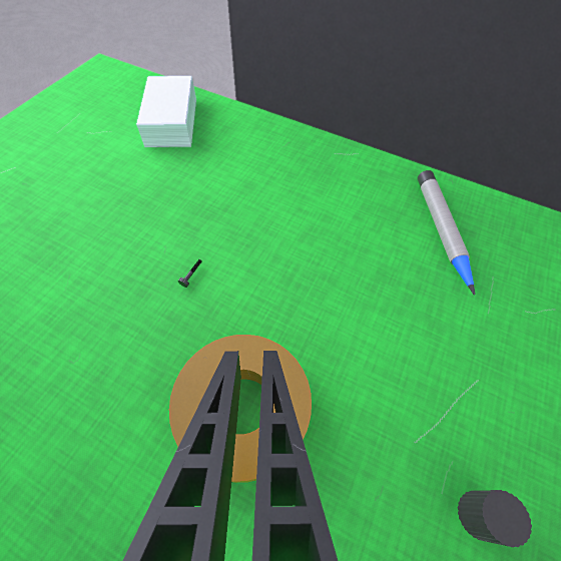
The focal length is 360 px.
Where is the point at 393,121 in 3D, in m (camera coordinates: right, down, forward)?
(0.179, -0.253, 0.570)

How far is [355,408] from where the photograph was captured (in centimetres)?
19.9

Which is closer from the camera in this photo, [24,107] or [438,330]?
[438,330]

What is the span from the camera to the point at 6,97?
1.736 meters

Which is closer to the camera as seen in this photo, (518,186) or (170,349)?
(170,349)

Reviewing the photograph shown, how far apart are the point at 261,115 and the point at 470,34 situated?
31.0cm

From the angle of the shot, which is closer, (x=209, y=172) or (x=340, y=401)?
(x=340, y=401)

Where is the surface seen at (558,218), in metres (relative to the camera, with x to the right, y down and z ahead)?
(0.214, -0.047, 0.276)

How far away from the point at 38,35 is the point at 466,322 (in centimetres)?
274.2

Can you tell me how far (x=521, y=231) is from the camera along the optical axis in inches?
10.56

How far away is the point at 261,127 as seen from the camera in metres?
0.322

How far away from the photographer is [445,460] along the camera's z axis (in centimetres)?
18.7

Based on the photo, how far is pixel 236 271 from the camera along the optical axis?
243mm

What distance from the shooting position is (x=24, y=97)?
1740 millimetres

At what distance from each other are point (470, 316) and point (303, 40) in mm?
499

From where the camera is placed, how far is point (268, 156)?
0.303 m

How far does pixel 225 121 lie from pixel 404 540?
1.074ft
